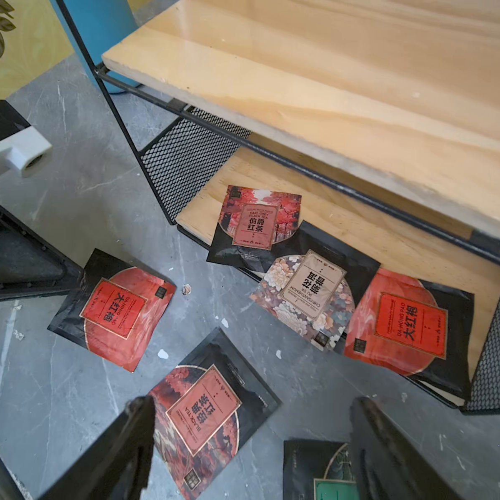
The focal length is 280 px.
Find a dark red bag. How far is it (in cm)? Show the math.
Position in the image: (209, 411)
Opposite edges: (166, 376), (238, 450)
Span in the image = sqrt((238 - 166)**2 + (450 - 376)**2) = 103 px
Real span ~ 8.0 cm
Distance from the camera = focal length * real span / span in the image = 280 * 8.0 / 103 = 21.7 cm
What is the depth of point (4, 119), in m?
0.188
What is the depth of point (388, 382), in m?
0.223
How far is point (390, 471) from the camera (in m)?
0.068
